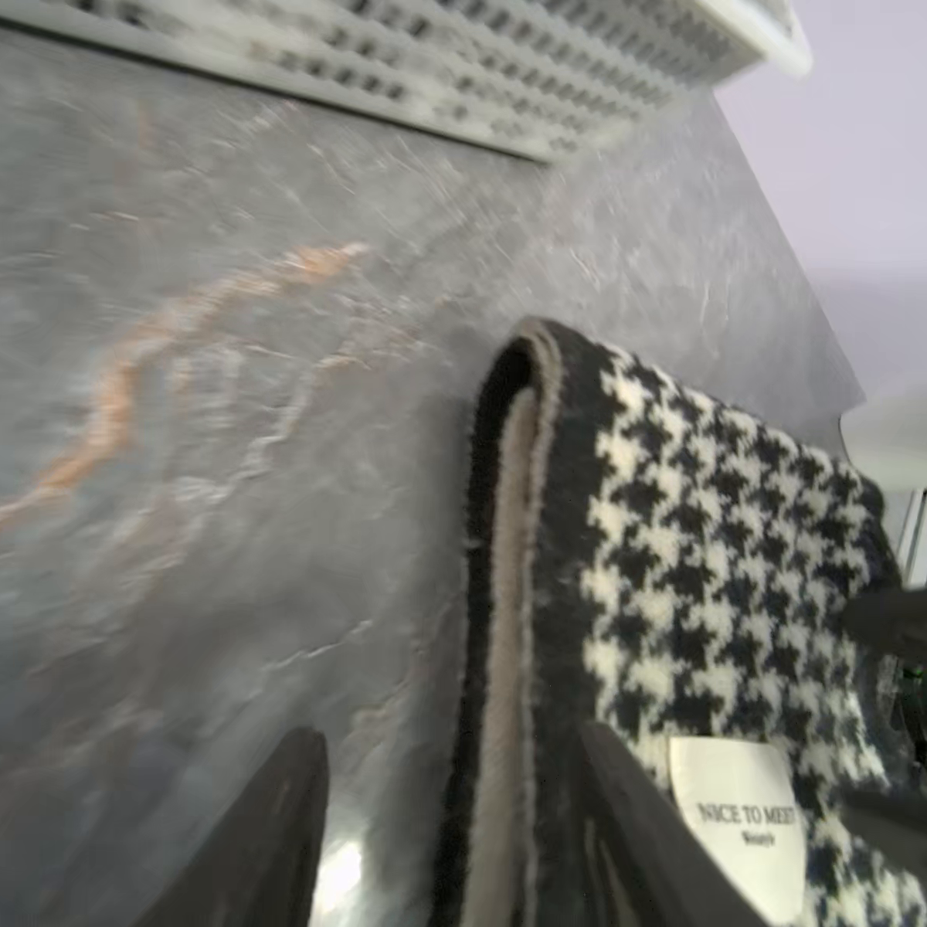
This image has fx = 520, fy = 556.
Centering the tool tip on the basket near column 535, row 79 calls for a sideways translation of 37 mm to the right.
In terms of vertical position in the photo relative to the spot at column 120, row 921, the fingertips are further up.
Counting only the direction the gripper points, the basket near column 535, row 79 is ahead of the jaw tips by 170 mm.
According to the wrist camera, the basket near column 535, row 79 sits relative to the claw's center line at 118 mm up.
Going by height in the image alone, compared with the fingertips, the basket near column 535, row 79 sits higher.
